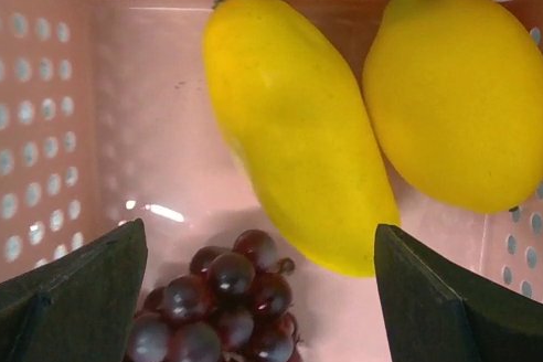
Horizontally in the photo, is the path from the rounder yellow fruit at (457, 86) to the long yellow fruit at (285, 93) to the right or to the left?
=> left
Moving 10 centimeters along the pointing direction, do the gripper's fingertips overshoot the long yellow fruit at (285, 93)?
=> Yes
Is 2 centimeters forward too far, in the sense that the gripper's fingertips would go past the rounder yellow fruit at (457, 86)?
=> No
